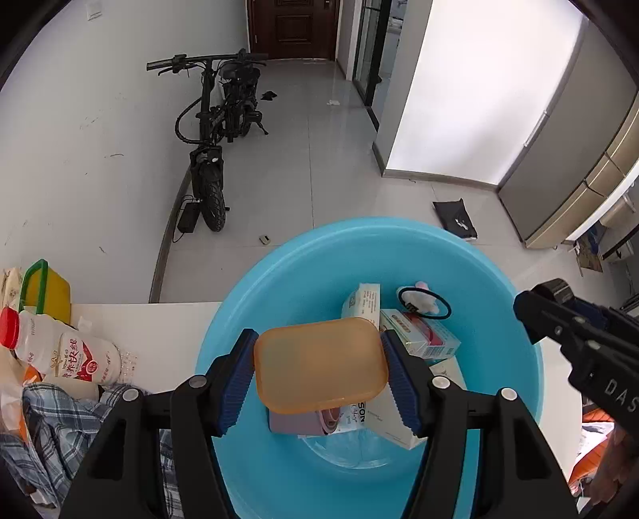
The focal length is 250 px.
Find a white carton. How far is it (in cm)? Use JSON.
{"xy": [365, 302], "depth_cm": 21.9}
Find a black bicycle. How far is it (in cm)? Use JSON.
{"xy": [216, 128], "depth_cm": 95.0}
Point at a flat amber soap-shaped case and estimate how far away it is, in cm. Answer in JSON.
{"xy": [320, 365], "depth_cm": 10.0}
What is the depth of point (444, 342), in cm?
20.8
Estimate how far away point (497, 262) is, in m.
1.186
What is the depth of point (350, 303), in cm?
22.9
